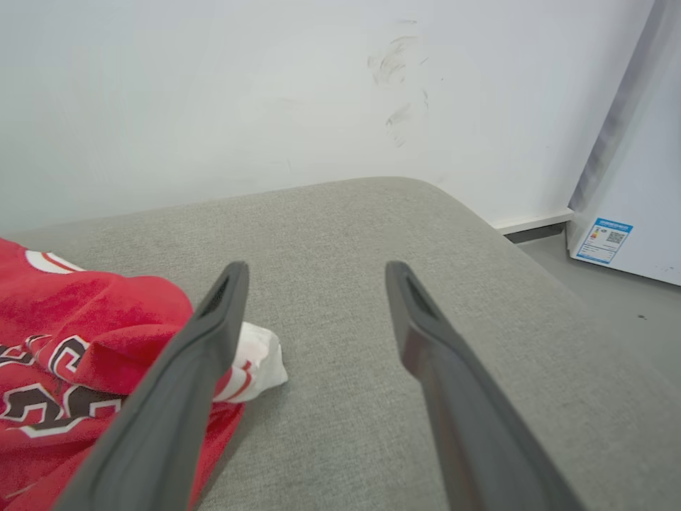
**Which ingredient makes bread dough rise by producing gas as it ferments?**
Yeast makes bread dough rise.

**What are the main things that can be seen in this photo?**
A red cloth item with white and black markings, a grey fabric-like surface, a pale wall, a white panel with a blue-and-white label, and two gripper fingers.

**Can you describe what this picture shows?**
Two dark gripper fingers reach over a grey surface where a bunched-up red fabric item lies on the left, with a scuffed pale wall behind and a labelled white panel on the right.

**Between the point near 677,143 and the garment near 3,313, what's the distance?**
roughly 98.8 cm

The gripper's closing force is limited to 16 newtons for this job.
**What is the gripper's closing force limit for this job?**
The closing force limit is 16 newtons.

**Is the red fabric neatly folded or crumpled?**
It is crumpled.

